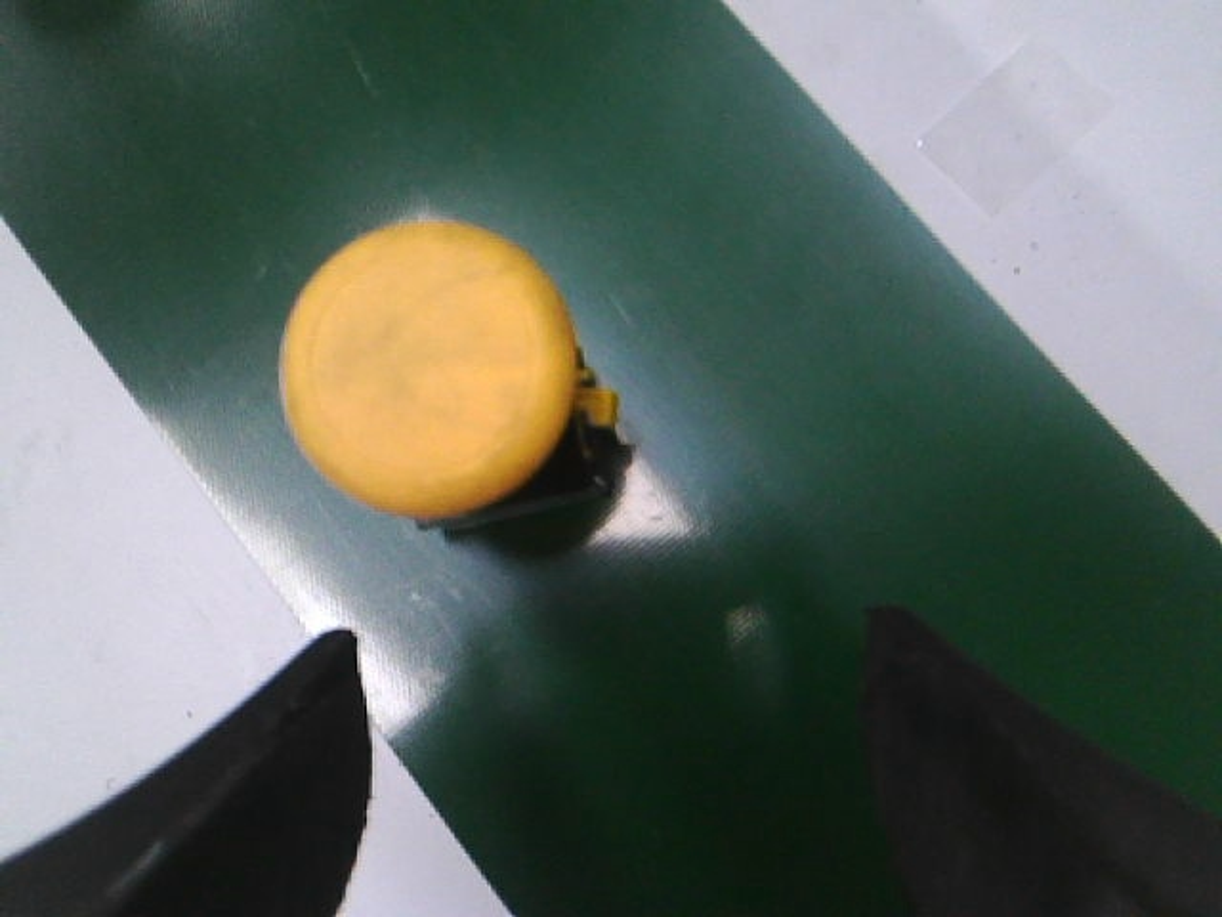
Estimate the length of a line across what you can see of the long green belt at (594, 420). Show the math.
True size ≈ 14.5 cm
Edges: (316, 625), (896, 199)
Size in the image = sqrt((896 - 316)^2 + (625 - 199)^2) = 720 px
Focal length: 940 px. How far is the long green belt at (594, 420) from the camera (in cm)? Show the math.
Distance from the camera = focal length * true size / size in the image = 940 * 14.5 / 720 = 18.9 cm
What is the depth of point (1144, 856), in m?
0.065
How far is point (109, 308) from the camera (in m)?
0.200
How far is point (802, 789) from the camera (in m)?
0.179
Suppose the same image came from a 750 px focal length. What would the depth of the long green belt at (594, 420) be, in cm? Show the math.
Distance from the camera = focal length * true size / size in the image = 750 * 14.5 / 720 = 15.1 cm
